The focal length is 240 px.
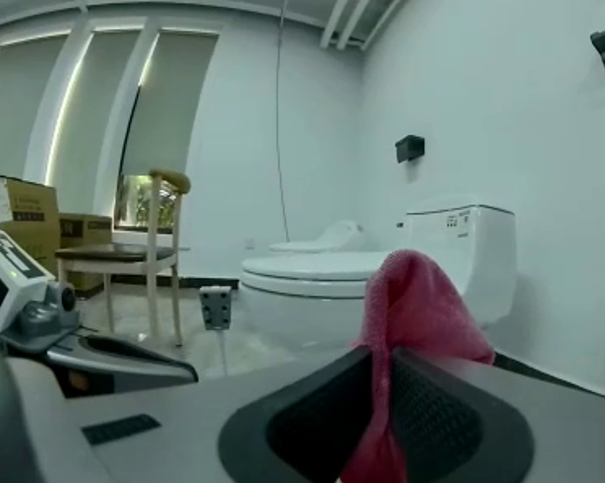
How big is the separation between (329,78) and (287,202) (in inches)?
52.65

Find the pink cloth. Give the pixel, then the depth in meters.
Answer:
(410, 291), 0.103 meters

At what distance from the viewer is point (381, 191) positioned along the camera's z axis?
169.6 cm

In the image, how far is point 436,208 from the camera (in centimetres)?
67.8

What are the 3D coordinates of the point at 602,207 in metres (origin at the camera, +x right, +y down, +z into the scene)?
(0.749, -0.088, 0.320)

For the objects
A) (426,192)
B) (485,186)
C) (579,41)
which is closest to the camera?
(579,41)

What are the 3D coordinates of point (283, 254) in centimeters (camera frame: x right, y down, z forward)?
(-10.8, 7.4, 145.1)

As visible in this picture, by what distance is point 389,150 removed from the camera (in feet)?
5.189

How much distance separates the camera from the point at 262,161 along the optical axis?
218.2 cm

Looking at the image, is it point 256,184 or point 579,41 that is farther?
point 256,184

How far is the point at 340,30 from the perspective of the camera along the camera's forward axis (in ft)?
6.792

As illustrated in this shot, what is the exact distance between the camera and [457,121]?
0.904 m

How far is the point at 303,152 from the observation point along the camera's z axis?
221.5cm

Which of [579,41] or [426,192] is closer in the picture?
[579,41]

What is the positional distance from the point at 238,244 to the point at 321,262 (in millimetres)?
1724

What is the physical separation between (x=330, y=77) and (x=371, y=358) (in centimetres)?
274.2

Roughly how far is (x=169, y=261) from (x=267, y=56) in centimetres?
222.3

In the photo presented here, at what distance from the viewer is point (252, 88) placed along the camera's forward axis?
85.00 inches
